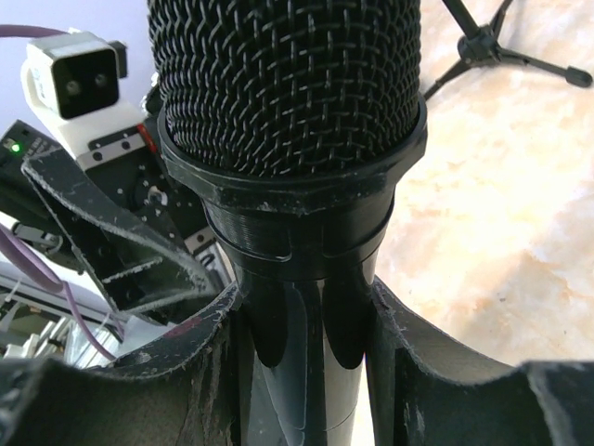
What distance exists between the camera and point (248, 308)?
107 mm

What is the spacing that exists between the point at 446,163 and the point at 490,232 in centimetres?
10.8

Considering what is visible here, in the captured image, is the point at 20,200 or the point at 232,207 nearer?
the point at 232,207

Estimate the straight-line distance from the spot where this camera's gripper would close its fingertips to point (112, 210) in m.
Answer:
0.131

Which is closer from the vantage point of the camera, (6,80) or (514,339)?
(514,339)

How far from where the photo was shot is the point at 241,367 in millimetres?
98

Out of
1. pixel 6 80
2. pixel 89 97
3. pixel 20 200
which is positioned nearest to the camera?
pixel 89 97

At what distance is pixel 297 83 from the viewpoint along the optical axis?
0.207 feet

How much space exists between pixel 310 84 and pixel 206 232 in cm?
25.3

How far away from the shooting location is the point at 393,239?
419 millimetres

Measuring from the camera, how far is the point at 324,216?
0.075 meters

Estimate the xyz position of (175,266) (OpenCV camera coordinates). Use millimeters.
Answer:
(-62, 22, 212)

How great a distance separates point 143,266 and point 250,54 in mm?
189

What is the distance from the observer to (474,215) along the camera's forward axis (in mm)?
354

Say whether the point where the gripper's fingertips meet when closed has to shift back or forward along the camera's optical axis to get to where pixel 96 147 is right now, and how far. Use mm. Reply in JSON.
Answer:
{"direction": "forward", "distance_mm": 116}

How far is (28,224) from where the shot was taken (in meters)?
0.342

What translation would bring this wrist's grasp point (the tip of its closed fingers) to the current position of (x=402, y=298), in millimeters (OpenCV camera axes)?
(93, 49, 222)

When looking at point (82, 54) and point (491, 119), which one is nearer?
point (82, 54)

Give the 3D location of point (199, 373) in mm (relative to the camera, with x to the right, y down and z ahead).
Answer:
(-17, 26, 69)

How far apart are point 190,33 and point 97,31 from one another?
759 millimetres

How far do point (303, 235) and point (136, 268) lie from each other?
177mm

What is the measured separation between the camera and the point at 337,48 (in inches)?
2.42

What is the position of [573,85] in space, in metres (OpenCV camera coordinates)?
(0.247, -0.123, 0.341)

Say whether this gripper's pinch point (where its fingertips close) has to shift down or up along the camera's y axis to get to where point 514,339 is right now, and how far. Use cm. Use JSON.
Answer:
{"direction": "down", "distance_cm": 6.2}

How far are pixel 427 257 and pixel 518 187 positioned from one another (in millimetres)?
101

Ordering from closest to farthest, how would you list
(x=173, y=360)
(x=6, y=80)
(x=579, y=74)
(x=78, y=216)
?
(x=173, y=360) < (x=78, y=216) < (x=579, y=74) < (x=6, y=80)

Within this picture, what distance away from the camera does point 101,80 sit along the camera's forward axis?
0.258m
